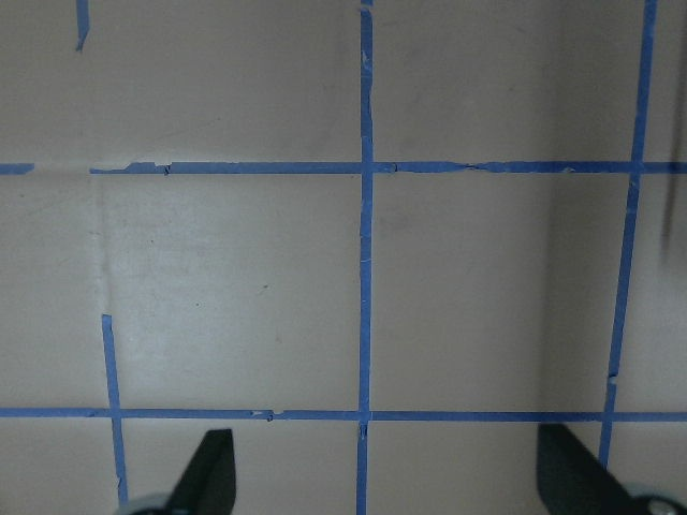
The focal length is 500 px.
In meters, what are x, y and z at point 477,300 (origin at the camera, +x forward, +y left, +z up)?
(0.469, -0.123, -0.041)

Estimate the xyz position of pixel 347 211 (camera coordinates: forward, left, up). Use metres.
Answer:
(0.456, -0.001, 0.042)

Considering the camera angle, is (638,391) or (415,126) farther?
(638,391)

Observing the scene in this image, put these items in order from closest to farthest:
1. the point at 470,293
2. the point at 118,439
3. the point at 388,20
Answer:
the point at 388,20, the point at 470,293, the point at 118,439

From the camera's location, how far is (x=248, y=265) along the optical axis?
0.467 m

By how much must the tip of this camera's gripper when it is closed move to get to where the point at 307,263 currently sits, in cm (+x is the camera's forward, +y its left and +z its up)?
(30.5, 4.7, 5.2)

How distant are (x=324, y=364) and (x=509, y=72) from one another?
1.029 ft

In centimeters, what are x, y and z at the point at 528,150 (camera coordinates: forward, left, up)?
(44.3, -16.2, 9.5)

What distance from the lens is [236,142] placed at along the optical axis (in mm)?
446

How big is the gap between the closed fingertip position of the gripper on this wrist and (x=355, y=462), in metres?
0.373

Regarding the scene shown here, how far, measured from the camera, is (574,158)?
443 mm

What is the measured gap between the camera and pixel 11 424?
0.501 m

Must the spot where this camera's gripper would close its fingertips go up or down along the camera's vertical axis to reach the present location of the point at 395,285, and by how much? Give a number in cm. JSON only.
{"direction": "up", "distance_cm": 3.1}

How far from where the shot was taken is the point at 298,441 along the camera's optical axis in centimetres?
49.9

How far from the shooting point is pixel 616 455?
0.495m

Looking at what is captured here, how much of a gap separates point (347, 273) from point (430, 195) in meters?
0.104

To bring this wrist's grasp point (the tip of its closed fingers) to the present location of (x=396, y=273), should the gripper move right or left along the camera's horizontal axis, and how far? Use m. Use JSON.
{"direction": "right", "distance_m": 0.036}

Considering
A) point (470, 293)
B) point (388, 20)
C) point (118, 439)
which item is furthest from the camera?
point (118, 439)

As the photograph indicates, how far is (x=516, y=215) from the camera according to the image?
45.3 centimetres

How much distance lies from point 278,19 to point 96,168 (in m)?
0.211

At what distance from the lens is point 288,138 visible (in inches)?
17.51

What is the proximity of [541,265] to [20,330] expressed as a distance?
0.501 metres

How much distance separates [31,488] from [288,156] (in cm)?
43.6

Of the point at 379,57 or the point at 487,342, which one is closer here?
the point at 379,57

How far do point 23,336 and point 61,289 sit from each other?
0.212ft

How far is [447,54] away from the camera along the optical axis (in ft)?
1.408

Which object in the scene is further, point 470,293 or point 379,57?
point 470,293
